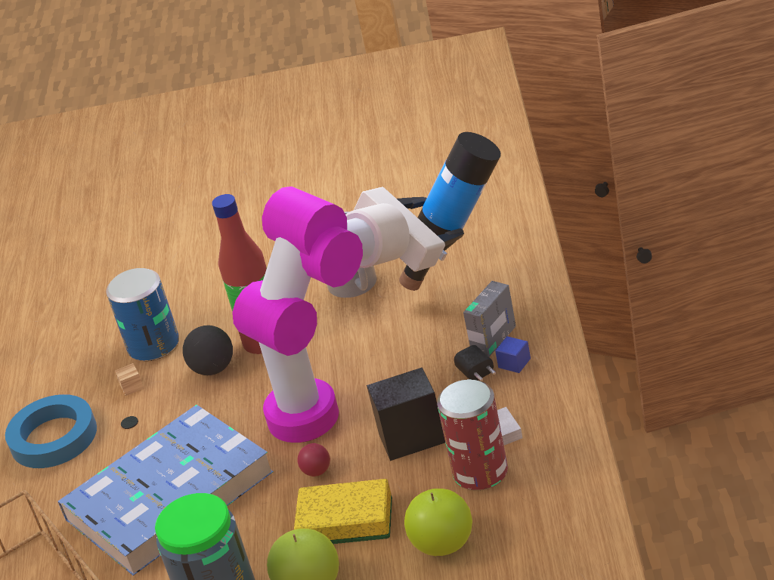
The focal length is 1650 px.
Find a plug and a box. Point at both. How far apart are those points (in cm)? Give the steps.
Plug: pixel (474, 363), depth: about 207.4 cm
Box: pixel (406, 414), depth: about 196.3 cm
Difference across the image: about 10.3 cm
Depth difference = 207.4 - 196.3 = 11.1 cm
Total distance = sqrt(difference across the image^2 + depth difference^2) = sqrt(10.3^2 + 11.1^2) = 15.1 cm
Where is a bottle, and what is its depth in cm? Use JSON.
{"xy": [455, 192], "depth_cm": 210.0}
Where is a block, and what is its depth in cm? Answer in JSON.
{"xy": [129, 379], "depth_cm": 218.3}
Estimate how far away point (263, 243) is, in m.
2.423
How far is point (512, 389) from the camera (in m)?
2.062
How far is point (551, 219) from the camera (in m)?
2.338
